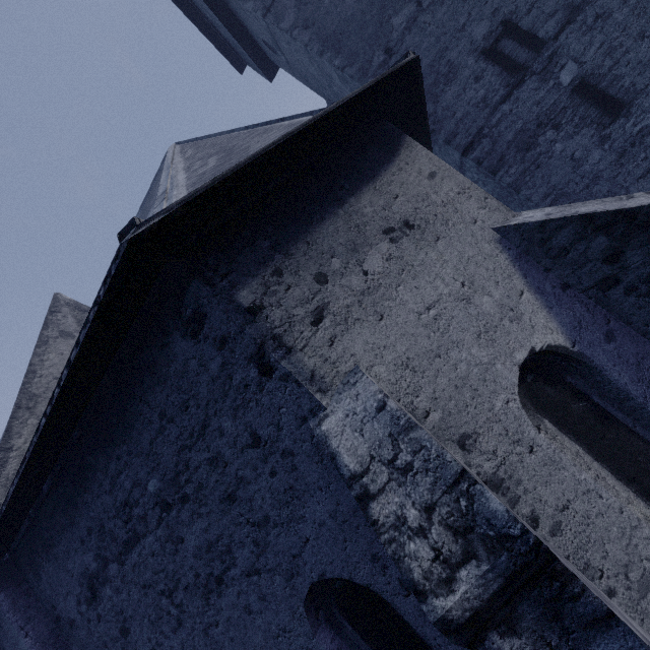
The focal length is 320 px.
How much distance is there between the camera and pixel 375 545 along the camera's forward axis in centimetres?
287

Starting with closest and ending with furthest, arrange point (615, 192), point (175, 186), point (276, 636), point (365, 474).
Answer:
point (365, 474)
point (276, 636)
point (175, 186)
point (615, 192)

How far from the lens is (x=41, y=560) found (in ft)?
15.9

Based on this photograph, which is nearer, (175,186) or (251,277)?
(251,277)

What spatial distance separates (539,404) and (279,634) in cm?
357

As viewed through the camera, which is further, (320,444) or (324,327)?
(324,327)

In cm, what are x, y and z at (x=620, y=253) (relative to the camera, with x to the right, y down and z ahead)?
(299, -73, 329)

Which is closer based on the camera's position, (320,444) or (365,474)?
(365,474)

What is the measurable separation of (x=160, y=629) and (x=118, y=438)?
2480 millimetres

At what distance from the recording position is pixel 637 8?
4996 millimetres

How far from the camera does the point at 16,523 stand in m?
4.65

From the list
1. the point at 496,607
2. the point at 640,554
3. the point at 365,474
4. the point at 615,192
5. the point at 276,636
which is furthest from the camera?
the point at 615,192

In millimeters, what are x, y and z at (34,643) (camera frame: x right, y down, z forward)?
(-4197, 4592, 4688)

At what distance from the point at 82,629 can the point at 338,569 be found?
4.50 meters

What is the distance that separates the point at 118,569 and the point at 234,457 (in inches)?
106

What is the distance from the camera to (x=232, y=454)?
332cm

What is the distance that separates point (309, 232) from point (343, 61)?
5.33m

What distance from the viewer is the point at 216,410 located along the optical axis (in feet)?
10.9

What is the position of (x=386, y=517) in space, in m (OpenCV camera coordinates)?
(0.39, 1.21, 2.05)

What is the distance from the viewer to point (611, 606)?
176cm

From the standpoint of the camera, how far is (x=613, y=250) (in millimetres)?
3311

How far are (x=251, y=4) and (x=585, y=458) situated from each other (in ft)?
33.2

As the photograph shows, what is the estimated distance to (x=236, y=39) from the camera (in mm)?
8891
